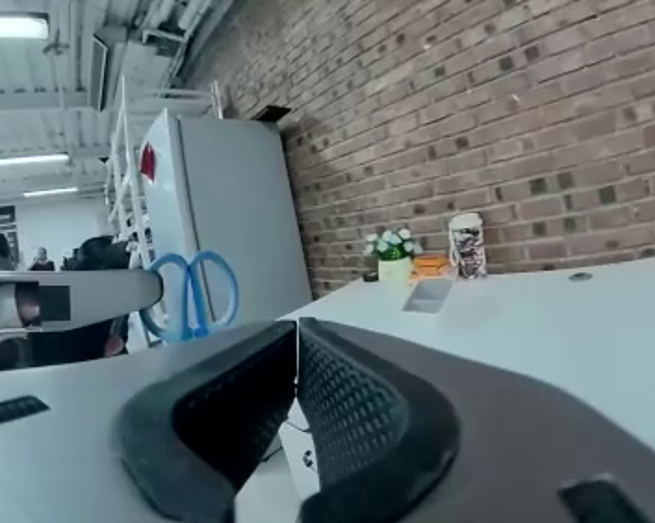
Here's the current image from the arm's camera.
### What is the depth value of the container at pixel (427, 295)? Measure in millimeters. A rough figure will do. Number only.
652

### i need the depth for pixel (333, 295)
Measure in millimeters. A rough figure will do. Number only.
978

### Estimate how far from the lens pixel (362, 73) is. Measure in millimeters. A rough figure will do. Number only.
875

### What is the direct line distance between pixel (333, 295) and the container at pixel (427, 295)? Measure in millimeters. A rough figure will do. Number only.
389

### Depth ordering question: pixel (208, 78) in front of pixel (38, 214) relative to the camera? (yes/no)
Yes.

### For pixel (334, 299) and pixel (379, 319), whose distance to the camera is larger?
pixel (334, 299)

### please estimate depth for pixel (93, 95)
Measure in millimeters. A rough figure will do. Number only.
1886

